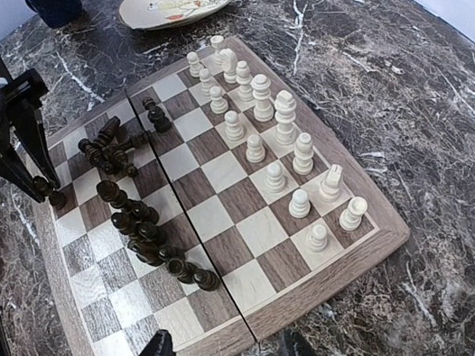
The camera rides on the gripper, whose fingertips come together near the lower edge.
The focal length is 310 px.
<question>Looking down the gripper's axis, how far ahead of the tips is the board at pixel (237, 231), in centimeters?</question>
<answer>Around 13.5 cm to go.</answer>
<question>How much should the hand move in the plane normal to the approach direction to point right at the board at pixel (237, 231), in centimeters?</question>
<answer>Move 0.8 cm to the right and 4.4 cm down.</answer>
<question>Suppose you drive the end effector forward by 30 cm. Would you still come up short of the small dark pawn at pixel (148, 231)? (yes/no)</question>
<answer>No</answer>
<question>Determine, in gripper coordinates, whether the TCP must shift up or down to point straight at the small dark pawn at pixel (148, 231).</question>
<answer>Move down.</answer>
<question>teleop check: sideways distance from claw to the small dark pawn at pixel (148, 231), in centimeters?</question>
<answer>From here, 5.7 cm to the left.</answer>
